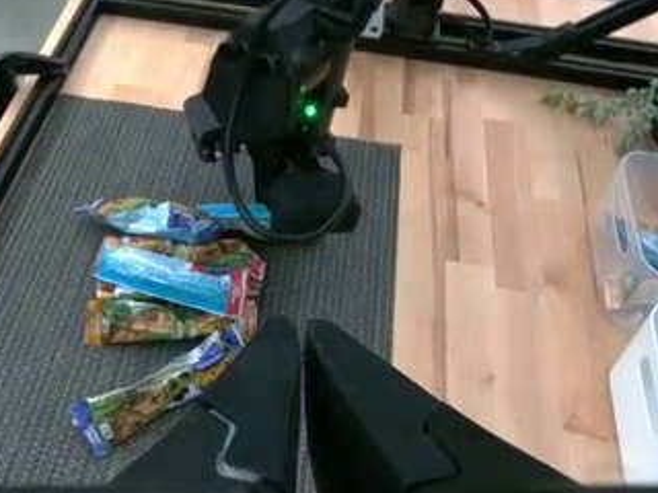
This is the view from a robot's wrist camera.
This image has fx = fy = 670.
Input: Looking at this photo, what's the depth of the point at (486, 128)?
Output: ~72 cm
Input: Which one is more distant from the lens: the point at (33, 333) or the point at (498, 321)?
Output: The point at (498, 321)
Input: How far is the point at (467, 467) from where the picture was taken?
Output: ~6 cm
